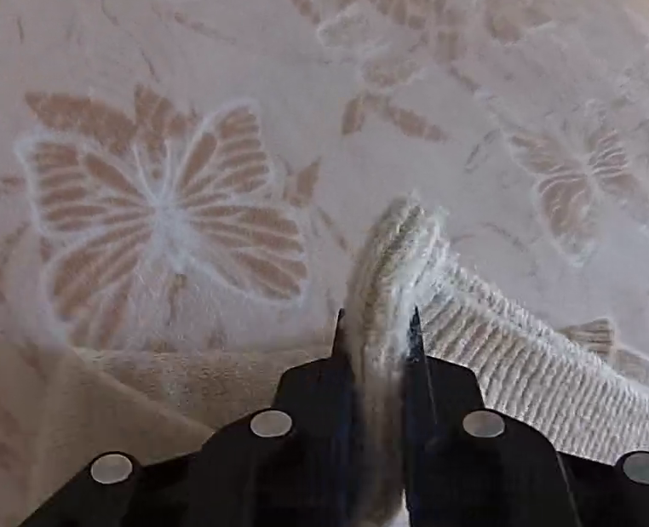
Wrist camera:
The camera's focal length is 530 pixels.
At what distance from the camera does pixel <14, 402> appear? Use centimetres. That's 15.7 cm.
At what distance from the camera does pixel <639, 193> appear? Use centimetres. That's 33.4 cm.
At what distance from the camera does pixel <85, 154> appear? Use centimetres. That's 20.7 cm.
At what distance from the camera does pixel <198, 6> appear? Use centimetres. That's 26.8 cm.
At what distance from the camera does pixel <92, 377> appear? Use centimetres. That's 15.0 cm.
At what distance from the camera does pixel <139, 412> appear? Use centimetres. That's 15.0 cm.
